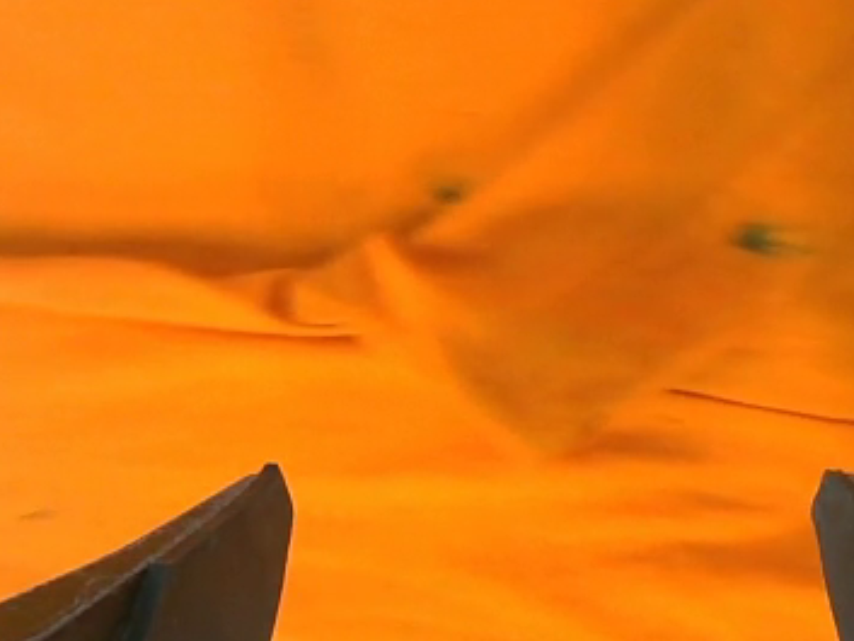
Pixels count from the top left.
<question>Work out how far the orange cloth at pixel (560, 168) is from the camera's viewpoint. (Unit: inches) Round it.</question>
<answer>about 7 inches</answer>
